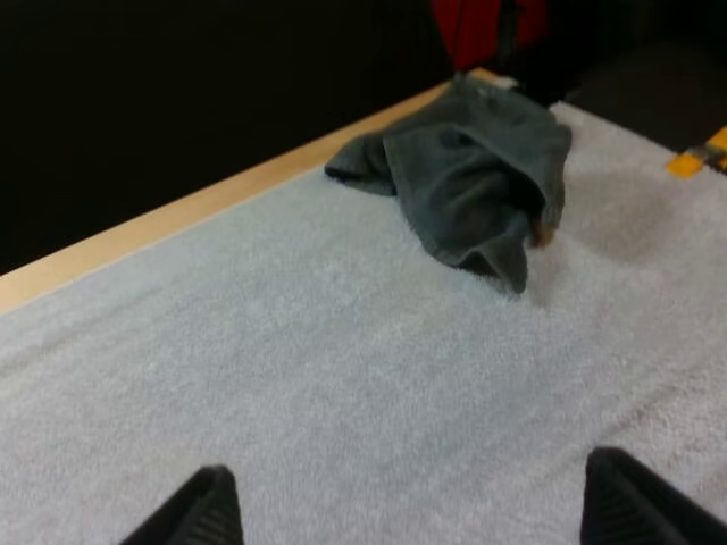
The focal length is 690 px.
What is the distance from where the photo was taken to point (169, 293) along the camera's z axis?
49.8 cm

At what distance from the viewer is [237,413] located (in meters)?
0.427

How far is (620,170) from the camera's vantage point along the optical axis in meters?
0.585

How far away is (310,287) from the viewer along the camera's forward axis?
498 millimetres

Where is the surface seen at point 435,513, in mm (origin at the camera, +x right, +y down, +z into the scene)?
(33, 125, 378)

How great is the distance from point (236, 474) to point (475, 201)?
27.3 cm

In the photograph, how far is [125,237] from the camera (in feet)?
1.782

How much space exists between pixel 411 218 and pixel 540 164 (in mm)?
110

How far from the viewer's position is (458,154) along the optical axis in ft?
1.888

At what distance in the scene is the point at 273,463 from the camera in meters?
0.402

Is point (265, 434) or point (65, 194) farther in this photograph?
point (65, 194)

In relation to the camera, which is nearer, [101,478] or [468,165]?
[101,478]

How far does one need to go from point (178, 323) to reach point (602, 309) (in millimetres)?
292

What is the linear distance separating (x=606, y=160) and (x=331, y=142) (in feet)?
0.784

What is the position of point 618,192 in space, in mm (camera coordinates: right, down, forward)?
(197, -74, 564)

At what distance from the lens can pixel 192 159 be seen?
0.711 meters

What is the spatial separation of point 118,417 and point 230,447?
2.97 inches

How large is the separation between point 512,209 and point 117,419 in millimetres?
321

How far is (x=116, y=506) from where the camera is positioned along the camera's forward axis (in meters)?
0.388

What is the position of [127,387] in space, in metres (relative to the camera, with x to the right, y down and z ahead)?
(-0.157, 0.066, 0.443)
